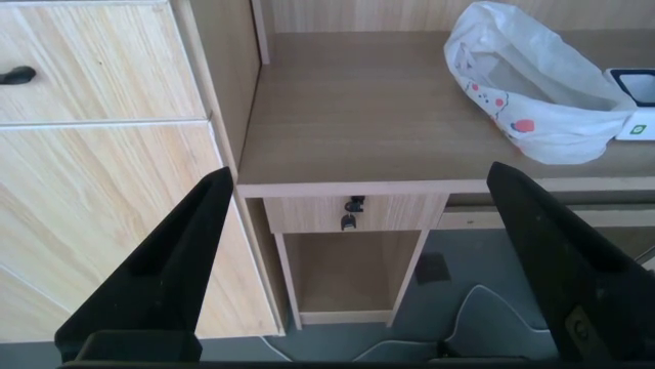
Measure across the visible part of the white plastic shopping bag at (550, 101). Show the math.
True span: about 33.2 cm
Endpoints: (456, 24), (605, 147)
Span in the image = sqrt((605 - 456)^2 + (147 - 24)^2) = 193 px
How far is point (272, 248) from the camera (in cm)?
73.3
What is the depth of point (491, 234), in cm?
123.4
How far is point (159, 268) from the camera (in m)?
0.09
